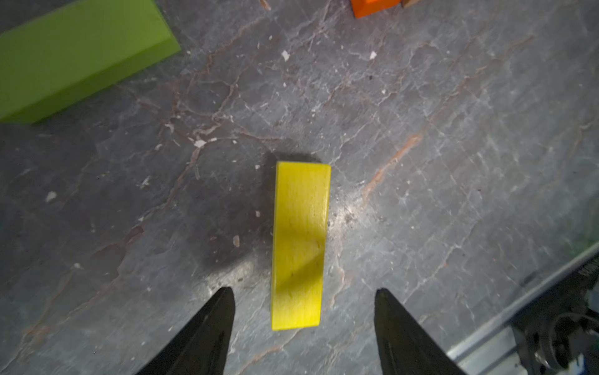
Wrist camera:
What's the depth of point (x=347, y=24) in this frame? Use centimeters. roughly 11.9 cm
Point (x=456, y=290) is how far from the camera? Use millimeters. roughly 161 mm
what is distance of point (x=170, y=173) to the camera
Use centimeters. roughly 10.8 cm
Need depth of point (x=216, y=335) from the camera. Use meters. roughly 0.082 m
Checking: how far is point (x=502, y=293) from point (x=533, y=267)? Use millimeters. roughly 36 mm
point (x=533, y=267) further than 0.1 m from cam yep
